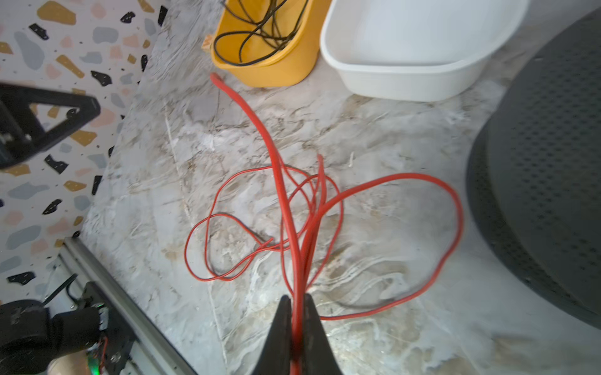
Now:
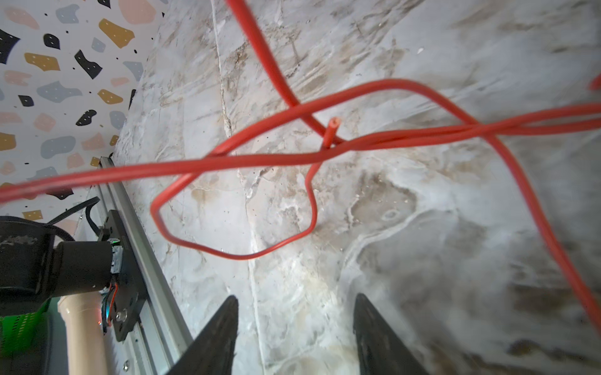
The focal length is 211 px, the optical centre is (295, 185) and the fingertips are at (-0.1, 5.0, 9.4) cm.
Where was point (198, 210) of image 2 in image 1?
[172, 265]
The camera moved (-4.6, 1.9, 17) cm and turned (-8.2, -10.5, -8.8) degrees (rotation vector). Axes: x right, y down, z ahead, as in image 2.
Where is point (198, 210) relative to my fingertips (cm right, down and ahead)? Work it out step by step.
Match in image 1: (172, 265)
Lens distortion: small
Without the rotation = (172, 265) rotated by (8.2, 10.5, 8.8) degrees = (215, 213)
Disparity in x = 215 − 198 = 17 px
Pixels from centre = 215 − 295 = -80 px
Depth = (focal length × move right − pixels from centre × move ahead) ÷ disparity = (211 × (-4.6) − (-80) × 17) ÷ 17 = (-970.6 − (-1360)) ÷ 17 = 389.4 ÷ 17 = 22.9 cm
Right of the camera = (x − centre x) × depth ÷ focal length = (198 − 295) × 22.9 ÷ 211 = -10.5 cm
Down from the camera = (y − centre y) × depth ÷ focal length = (210 − 185) × 22.9 ÷ 211 = 2.7 cm
From the fingertips = (right, down, depth) − fingertips = (-10.5, 2.7, 22.9) − (-0.1, 5.0, 9.4) = (-10.4, -2.3, 13.5) cm
Between the fingers? no
